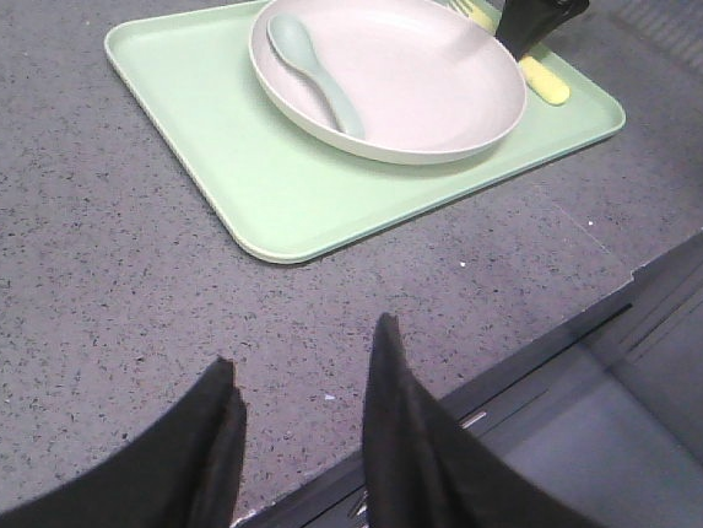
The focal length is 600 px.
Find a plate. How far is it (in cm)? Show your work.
Position in the image: (434, 89)
Opposite edges: (259, 82), (524, 82)
Size in the image = 524 − 259 = 265 px
True size ≈ 21.7 cm
Depth = focal length × true size / size in the image = 600 × 21.7 / 265 = 49.1 cm
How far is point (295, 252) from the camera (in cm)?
36.6
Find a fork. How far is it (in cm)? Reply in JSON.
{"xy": [550, 86], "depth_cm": 53.7}
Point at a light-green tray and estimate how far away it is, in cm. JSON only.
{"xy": [293, 197], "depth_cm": 40.5}
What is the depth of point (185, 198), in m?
0.391
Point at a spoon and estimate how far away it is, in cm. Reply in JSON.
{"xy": [287, 33], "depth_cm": 49.2}
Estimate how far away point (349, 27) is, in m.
0.546
